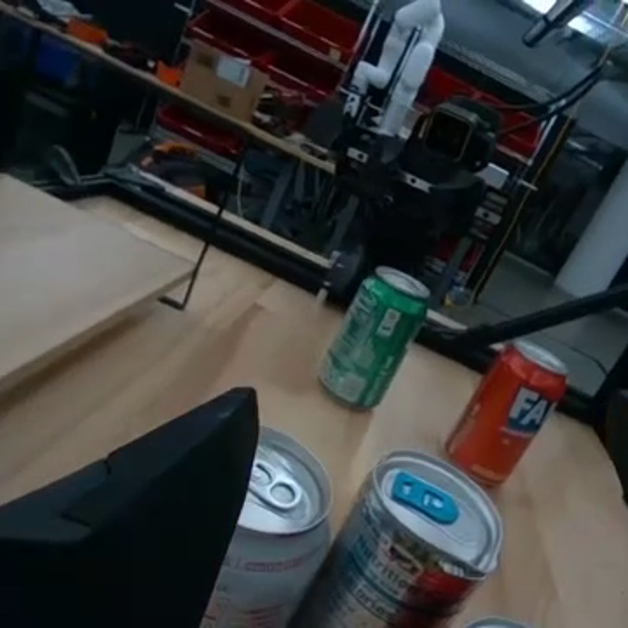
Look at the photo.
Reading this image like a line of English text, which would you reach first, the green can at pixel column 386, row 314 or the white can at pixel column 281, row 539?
the white can

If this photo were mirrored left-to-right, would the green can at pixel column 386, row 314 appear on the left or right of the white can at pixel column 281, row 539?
left

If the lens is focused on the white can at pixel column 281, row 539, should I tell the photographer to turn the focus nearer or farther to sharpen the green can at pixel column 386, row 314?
farther

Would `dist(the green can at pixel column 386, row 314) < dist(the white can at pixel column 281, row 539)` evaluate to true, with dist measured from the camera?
no

